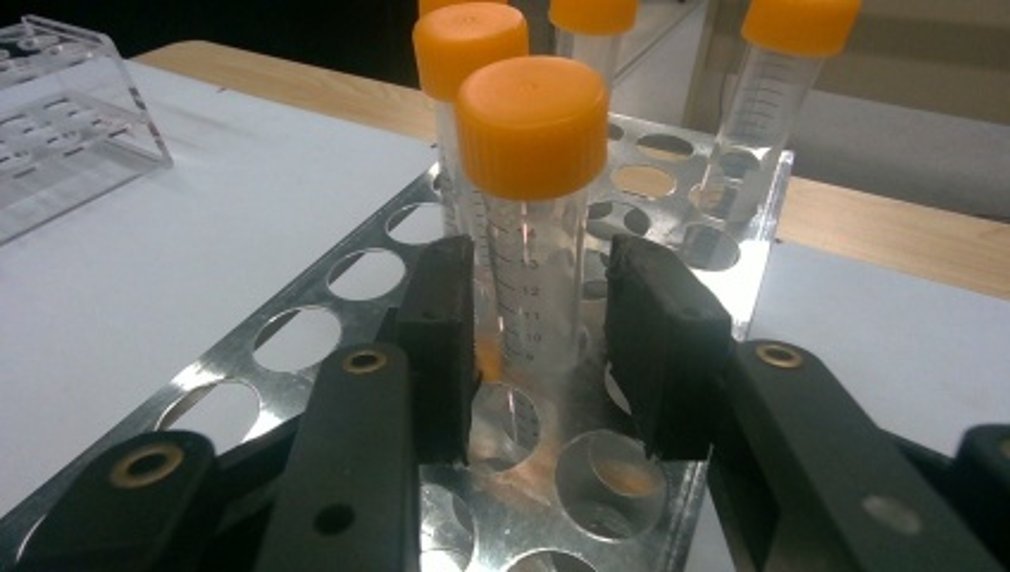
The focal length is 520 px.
gripper aperture needed for the orange cap seen at x=532, y=103? Use centimeters. A rough figure will do. Spell it out.
Answer:
two centimetres
What's the depth to the orange cap seen at x=532, y=103? Use centimeters. A rough figure will do. Spell it out.
Answer:
seven centimetres
